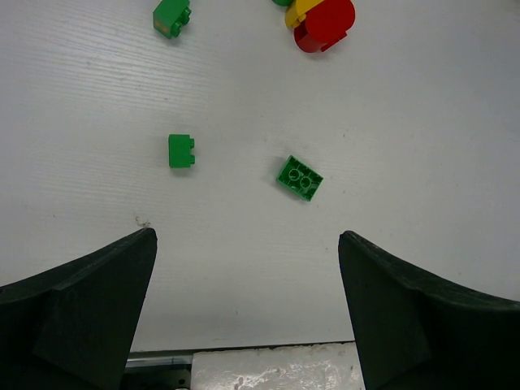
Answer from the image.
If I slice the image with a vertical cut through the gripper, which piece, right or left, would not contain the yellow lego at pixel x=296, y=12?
left
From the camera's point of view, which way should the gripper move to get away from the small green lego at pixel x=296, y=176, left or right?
left
